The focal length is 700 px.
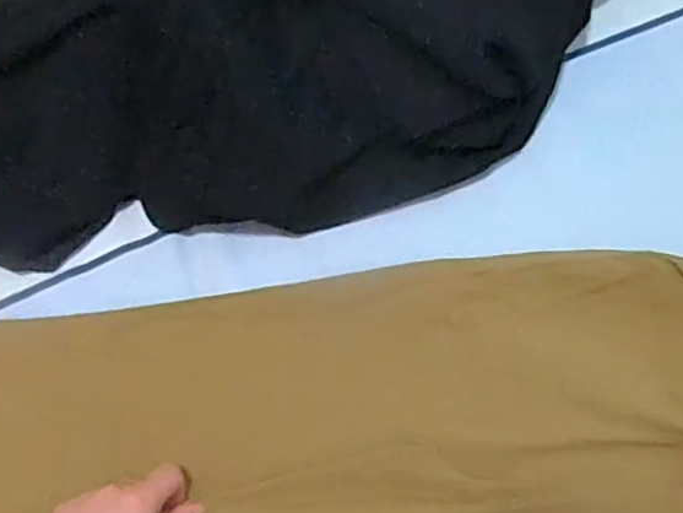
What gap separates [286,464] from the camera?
1.619 feet

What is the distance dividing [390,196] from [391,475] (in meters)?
0.211

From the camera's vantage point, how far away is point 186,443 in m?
0.493

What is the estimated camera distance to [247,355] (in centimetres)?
50.3

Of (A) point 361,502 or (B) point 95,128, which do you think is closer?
(A) point 361,502

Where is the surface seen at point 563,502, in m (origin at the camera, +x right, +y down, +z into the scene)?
(0.160, 0.177, 0.483)

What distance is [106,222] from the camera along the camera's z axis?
0.544 meters

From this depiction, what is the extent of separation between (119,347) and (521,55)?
1.189 feet

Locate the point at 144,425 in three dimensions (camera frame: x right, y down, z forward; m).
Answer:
(-0.143, 0.124, 0.492)

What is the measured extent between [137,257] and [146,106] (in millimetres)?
112

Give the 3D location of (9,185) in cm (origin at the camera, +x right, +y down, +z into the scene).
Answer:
(-25.4, -5.1, 53.9)

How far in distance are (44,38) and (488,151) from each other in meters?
0.339

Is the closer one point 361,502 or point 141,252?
point 361,502

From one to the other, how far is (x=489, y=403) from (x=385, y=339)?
0.087 meters

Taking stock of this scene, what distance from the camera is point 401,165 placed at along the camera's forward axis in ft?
1.772

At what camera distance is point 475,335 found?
0.492 metres

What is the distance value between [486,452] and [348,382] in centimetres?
11.0

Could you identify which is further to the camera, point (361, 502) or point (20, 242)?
point (20, 242)

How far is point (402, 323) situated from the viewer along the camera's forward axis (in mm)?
501

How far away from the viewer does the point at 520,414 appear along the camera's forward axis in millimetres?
486

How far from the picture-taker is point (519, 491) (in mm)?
481
